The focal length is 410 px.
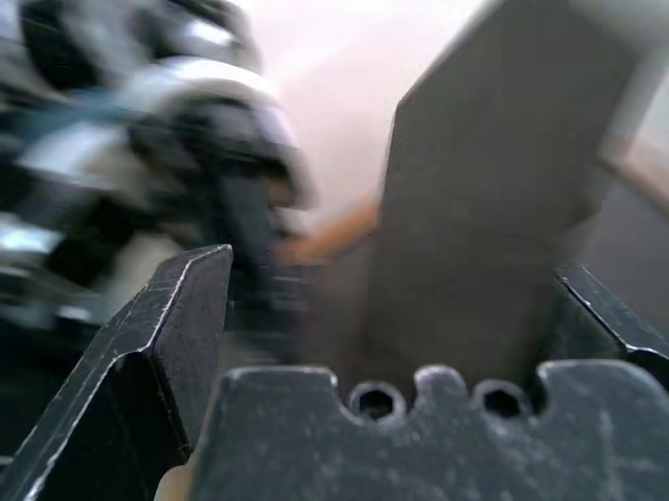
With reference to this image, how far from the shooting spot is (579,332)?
0.073 meters

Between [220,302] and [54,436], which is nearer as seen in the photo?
[54,436]

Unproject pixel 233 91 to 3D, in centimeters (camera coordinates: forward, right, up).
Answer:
(14.6, -3.4, 5.6)

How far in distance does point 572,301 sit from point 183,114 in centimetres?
12.7

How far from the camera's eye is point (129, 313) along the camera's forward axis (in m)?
0.068

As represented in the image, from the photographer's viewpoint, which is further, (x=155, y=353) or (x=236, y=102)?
(x=236, y=102)

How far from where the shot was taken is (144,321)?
0.065m

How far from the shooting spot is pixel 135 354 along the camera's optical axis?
0.060 meters

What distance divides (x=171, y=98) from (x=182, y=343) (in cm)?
10.1

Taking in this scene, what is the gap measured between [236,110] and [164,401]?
109 mm

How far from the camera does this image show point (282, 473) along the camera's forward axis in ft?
0.134

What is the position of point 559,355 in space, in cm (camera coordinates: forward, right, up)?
(7.9, 4.4, -2.0)

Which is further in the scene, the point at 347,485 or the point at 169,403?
the point at 169,403

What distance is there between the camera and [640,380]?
52mm

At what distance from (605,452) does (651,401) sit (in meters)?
0.011

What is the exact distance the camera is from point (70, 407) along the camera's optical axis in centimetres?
5.5

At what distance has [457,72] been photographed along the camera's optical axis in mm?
112
